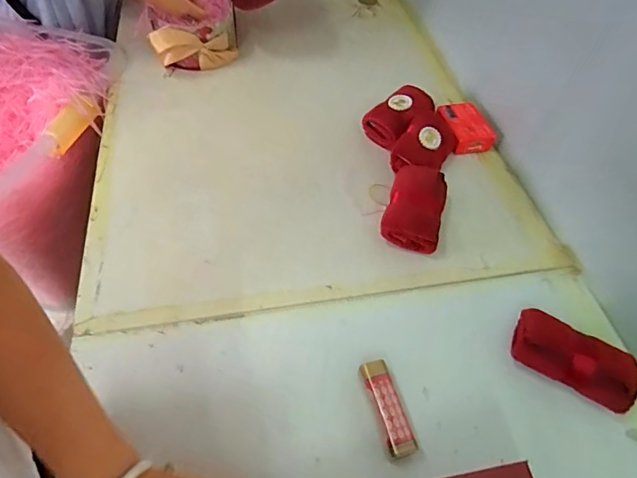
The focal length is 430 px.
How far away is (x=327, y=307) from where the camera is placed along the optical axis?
57.8 centimetres

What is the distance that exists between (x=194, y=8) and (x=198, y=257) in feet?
1.730

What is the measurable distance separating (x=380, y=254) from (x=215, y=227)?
0.814 ft

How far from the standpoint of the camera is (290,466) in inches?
18.19

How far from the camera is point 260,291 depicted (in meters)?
0.589

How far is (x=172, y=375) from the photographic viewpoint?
1.651ft

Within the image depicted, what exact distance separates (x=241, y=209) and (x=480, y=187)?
0.407m

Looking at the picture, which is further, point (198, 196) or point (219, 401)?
point (198, 196)

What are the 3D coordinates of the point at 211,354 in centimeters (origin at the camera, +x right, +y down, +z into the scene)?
(-12.9, 14.0, 52.4)

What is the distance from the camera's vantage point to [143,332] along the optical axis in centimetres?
53.6

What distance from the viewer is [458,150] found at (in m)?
0.759

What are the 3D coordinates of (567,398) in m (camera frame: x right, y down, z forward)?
(0.298, 0.191, 0.514)

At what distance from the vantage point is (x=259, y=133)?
814 mm

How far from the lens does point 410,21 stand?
1.047 metres

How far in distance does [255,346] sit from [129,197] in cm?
31.4

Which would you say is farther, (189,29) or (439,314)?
(189,29)

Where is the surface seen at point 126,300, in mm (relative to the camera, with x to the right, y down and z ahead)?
(-252, 80, 567)

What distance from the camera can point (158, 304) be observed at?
0.565m

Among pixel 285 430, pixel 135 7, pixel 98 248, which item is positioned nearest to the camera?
pixel 285 430

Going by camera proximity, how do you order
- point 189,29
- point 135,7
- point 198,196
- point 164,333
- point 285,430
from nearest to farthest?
point 285,430
point 164,333
point 198,196
point 189,29
point 135,7

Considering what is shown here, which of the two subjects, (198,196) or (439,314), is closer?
(439,314)

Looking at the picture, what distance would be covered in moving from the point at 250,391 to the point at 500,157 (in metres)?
0.595

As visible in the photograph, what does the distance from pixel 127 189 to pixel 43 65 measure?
343mm
